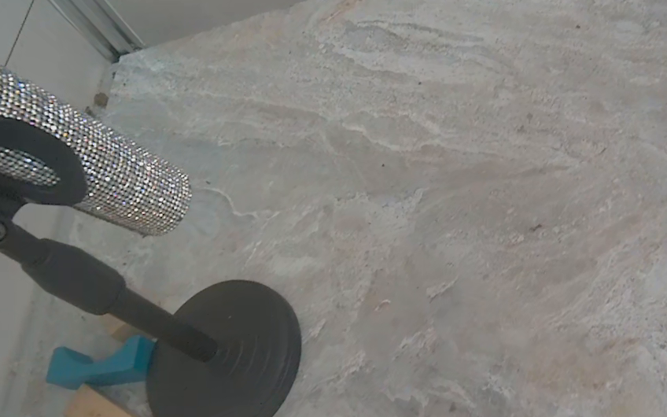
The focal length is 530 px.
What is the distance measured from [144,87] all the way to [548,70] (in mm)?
413

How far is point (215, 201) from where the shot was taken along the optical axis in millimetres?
494

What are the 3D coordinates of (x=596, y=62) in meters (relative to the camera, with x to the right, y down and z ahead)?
(0.210, -0.110, 0.398)

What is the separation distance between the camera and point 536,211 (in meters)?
0.355

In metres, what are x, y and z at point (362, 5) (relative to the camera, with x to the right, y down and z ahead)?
(0.034, -0.184, 0.551)

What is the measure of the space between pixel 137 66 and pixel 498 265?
46.5 centimetres

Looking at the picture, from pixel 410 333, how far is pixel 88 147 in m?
0.202

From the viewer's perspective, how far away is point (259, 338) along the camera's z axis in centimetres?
38.2

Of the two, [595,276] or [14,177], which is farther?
[595,276]

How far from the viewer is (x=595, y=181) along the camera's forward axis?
1.138 feet

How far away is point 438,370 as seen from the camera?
32.8 cm

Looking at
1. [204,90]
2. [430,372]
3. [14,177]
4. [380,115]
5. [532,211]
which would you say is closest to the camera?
[14,177]

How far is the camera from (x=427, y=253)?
1.233 ft

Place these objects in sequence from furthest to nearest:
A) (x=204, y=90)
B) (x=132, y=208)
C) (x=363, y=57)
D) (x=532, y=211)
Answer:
(x=204, y=90) > (x=363, y=57) > (x=532, y=211) > (x=132, y=208)

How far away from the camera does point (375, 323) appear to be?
0.365 meters

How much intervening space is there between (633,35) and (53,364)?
1.653ft

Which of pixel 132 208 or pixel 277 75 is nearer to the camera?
pixel 132 208

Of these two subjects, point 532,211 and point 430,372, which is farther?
point 532,211

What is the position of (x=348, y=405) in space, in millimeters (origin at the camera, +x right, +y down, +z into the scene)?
(11, 121, 343)

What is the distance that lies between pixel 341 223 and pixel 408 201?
0.055 m

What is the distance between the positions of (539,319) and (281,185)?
24.5cm

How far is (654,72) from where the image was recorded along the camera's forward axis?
0.370 m

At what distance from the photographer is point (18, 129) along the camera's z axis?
0.242 metres
